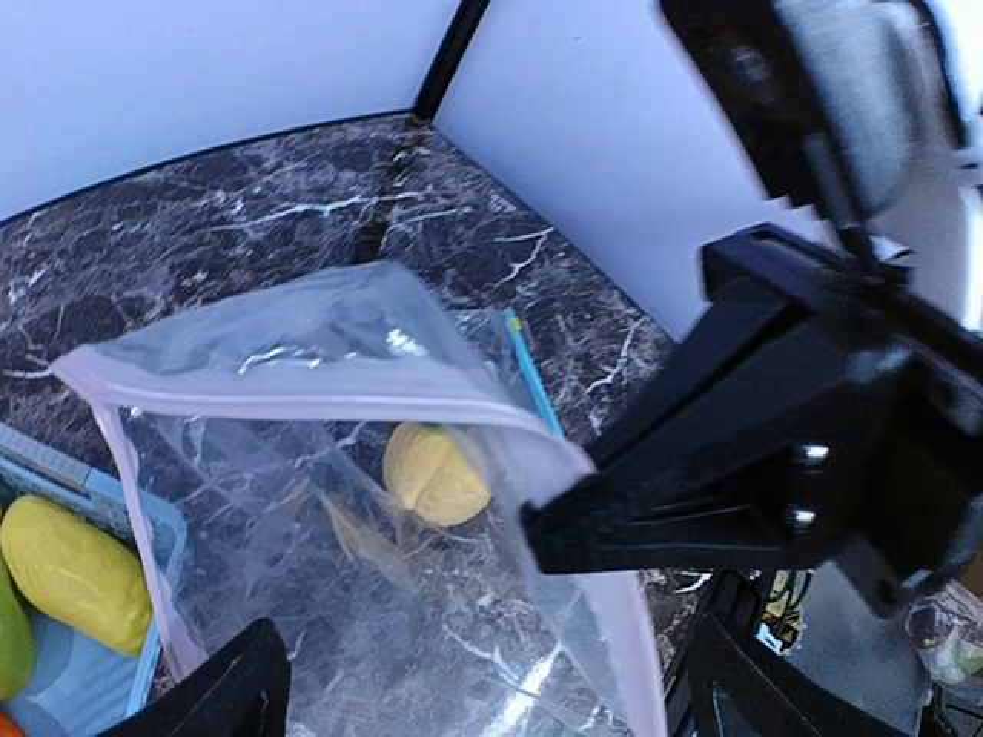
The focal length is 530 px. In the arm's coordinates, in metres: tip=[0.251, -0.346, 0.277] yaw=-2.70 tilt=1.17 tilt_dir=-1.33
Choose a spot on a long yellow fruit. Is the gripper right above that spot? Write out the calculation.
Long yellow fruit: pixel (72, 571)
Going straight down, the gripper lands at: (312, 705)
Gap right in the picture ≈ -0.150 m
Gap up in the picture ≈ 0.037 m
Picture right, in the arm's axes = (cos(yaw), sin(yaw)) = (cos(-2.70), sin(-2.70)) = (-0.904, -0.427)
Picture up, in the arm's axes = (-sin(yaw), cos(yaw)) = (0.427, -0.904)
Move = gap right · picture right + gap up · picture up = -0.150 · (-0.904, -0.427) + 0.037 · (0.427, -0.904) = (0.151, 0.031) m
Goal = tip + move = (0.251, -0.346) + (0.151, 0.031) = (0.402, -0.315) m
Length of the move = √(0.151² + 0.031²) = 0.154 m
Lined up (within 0.02 m)? 0.154 ≥ 0.02, so no
